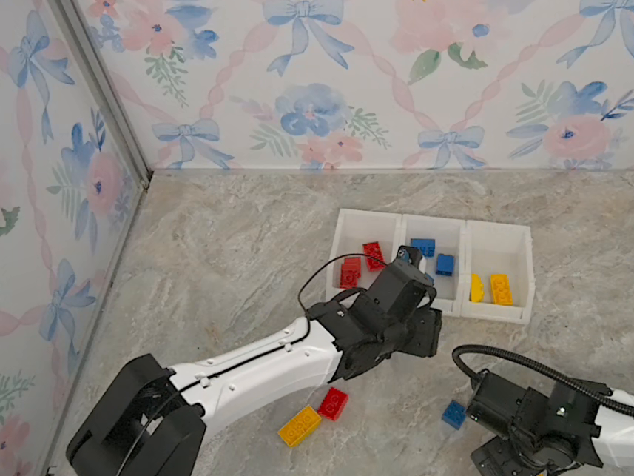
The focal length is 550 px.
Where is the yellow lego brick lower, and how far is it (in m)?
(305, 422), 0.867 m
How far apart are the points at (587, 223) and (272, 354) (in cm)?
82.6
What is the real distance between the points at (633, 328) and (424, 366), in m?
0.386
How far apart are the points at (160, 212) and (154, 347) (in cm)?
32.4
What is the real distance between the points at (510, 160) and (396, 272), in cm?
69.2
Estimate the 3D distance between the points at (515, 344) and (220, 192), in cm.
68.5
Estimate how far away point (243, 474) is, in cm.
83.5
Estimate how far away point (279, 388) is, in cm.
54.1
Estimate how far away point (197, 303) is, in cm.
102.6
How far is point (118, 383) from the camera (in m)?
0.467
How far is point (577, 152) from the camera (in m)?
1.230
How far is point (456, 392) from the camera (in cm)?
91.7
